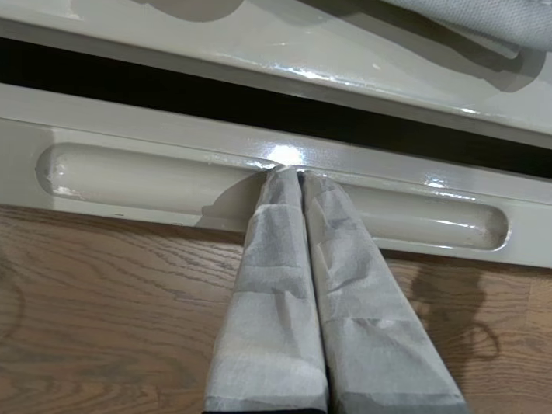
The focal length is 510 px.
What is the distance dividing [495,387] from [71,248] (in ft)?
2.368

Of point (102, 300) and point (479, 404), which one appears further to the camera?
point (479, 404)

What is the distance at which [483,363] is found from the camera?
85.7cm

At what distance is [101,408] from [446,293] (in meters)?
0.557

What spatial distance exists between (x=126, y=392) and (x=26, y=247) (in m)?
0.240

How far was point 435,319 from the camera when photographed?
827 mm

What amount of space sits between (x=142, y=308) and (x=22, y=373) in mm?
175

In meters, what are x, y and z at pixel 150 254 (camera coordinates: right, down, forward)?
(-0.175, 0.066, 0.693)

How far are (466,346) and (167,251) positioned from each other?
51.9cm

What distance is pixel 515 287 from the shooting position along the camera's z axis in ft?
2.863

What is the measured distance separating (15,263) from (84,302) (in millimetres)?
102

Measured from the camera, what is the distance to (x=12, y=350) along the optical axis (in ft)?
2.106

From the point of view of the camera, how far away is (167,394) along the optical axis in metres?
0.704

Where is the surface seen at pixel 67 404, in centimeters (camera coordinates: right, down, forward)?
(-28.3, 26.7, 66.3)

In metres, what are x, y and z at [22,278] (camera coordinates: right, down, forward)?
(-0.332, 0.093, 0.644)

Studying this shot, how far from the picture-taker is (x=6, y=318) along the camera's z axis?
25.15 inches

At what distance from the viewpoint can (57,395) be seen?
2.164 feet

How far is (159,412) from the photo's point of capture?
0.701 m

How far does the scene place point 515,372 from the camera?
87.8 centimetres
